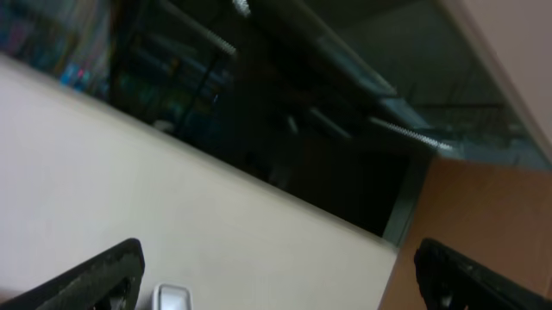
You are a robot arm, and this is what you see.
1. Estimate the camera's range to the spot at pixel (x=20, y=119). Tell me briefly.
Around 49.0 centimeters.
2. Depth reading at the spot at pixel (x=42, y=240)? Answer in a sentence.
I'd estimate 52.6 centimeters.
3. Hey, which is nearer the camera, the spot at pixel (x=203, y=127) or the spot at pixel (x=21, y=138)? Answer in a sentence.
The spot at pixel (x=21, y=138) is closer.
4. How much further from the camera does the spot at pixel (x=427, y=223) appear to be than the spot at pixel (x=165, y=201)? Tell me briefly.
Approximately 38.2 centimeters.
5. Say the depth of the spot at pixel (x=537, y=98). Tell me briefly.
Somewhere near 68.5 centimeters.
